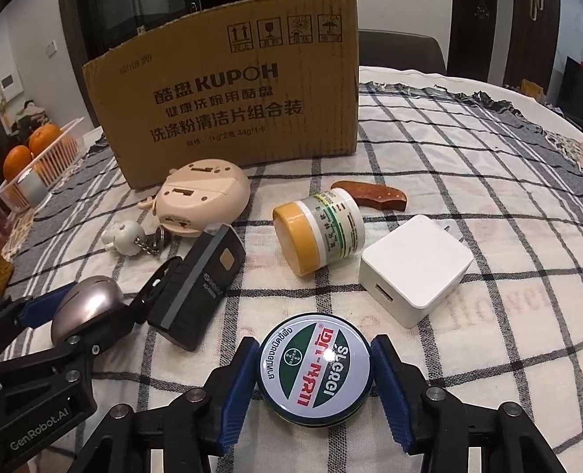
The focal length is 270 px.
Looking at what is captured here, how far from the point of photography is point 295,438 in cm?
9.5

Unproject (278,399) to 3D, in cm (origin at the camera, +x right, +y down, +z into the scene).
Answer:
(-0.6, 6.0, 8.9)

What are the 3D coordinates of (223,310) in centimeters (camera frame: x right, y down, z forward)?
(-3.9, 4.1, 14.7)

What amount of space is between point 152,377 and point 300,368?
0.089 meters

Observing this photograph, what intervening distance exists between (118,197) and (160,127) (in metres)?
0.107

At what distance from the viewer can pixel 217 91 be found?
0.617ft

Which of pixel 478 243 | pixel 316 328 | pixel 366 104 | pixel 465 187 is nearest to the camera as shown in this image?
pixel 316 328

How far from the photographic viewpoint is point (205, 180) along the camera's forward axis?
18.2 cm

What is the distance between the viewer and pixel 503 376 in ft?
0.311

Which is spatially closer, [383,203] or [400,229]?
[400,229]

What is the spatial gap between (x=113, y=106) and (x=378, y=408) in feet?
0.942

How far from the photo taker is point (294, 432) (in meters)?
0.097

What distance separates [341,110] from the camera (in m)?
0.206

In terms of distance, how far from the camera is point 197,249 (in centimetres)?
14.6

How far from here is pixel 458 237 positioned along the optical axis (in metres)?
0.163

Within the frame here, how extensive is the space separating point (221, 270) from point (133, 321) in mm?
61

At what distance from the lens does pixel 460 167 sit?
0.224 metres

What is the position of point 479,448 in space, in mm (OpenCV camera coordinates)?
(85, 95, 73)

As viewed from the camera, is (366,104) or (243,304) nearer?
(243,304)

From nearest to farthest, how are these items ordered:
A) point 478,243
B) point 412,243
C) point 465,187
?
1. point 412,243
2. point 478,243
3. point 465,187

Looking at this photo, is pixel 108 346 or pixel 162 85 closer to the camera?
pixel 108 346

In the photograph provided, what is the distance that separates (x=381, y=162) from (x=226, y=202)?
14.4cm

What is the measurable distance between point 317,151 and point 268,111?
2.32 inches
